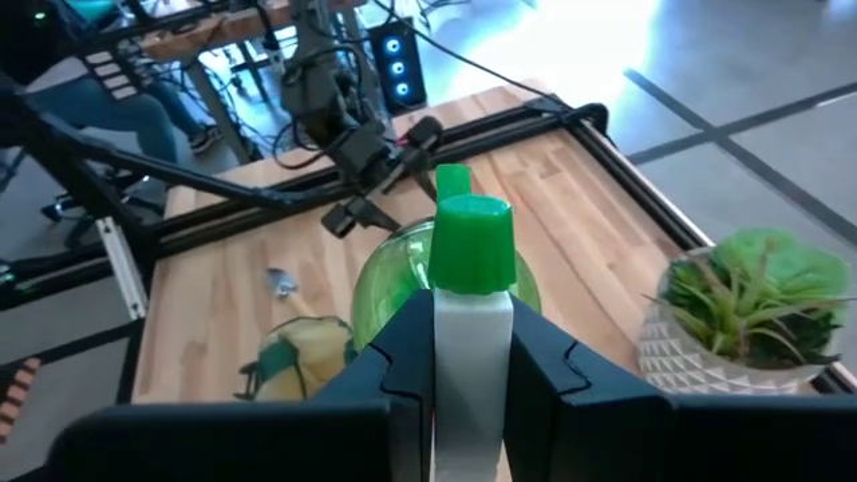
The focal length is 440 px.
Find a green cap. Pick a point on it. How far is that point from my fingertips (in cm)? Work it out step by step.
Where the fingertips would meet: pixel (468, 311), depth: about 10.9 cm
Green cap: pixel (472, 244), depth: about 8.1 cm
Ahead = object depth - fingertip depth = 8.1 - 10.9 = -2.8 cm
Right of the fingertips: about -0.2 cm
Down from the fingertips: about -1.7 cm
Distance = sqrt(ahead^2 + right^2 + down^2) = sqrt((-2.8)^2 + (-0.2)^2 + (-1.7)^2) = 3.3 cm
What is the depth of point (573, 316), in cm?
51.9
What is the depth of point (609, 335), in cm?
49.7
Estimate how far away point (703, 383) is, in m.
0.36
